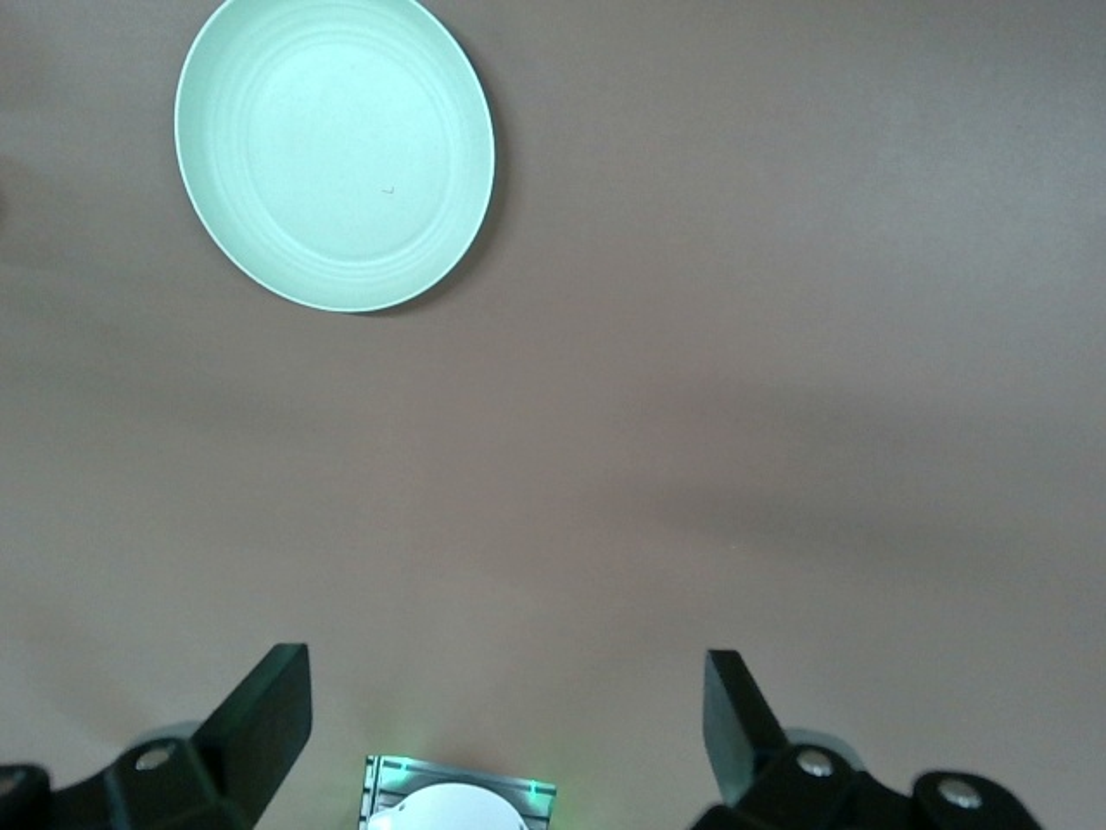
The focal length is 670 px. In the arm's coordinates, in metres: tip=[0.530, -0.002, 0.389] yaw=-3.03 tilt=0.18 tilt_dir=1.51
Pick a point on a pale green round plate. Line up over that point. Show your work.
Pale green round plate: pixel (336, 142)
Spot straight below the gripper: (553, 350)
Error right in the image ≈ -0.156 m
Error up in the image ≈ 0.157 m
Image right, in the arm's axes = (cos(yaw), sin(yaw)) = (cos(-3.03), sin(-3.03)) = (-0.994, -0.111)
Image up, in the arm's axes = (-sin(yaw), cos(yaw)) = (0.111, -0.994)
Move = error right · image right + error up · image up = -0.156 · (-0.994, -0.111) + 0.157 · (0.111, -0.994) = (0.172, -0.139) m
Goal = tip + move = (0.530, -0.002) + (0.172, -0.139) = (0.702, -0.141) m
Distance to move = √(0.172² + (-0.139)²) = 0.221 m
Already lined up (within 0.02 m)? 0.221 ≥ 0.02, so no
